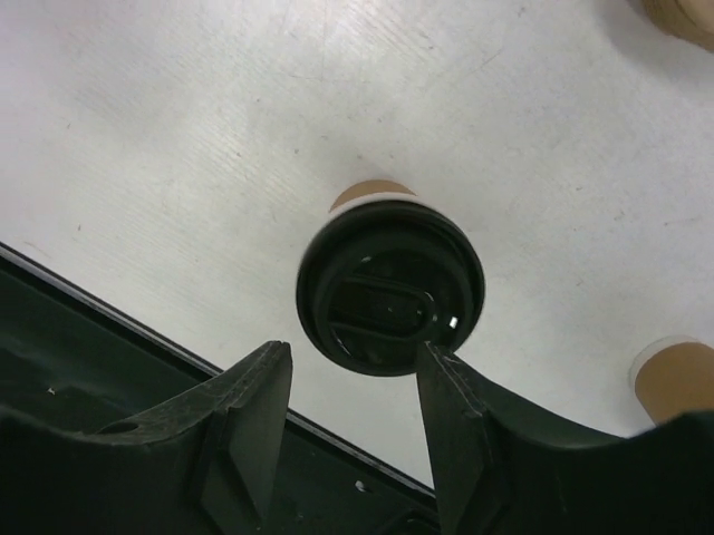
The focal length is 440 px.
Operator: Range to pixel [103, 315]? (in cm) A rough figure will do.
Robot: 32 cm from the camera.
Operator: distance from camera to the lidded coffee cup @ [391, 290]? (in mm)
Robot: 192 mm or so.
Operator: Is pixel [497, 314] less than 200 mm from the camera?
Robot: no
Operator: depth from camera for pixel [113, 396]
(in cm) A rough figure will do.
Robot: 35 cm.
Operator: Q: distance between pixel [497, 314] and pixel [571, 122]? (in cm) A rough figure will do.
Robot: roughly 14 cm
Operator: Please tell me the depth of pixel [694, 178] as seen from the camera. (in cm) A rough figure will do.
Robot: Close to 29 cm.
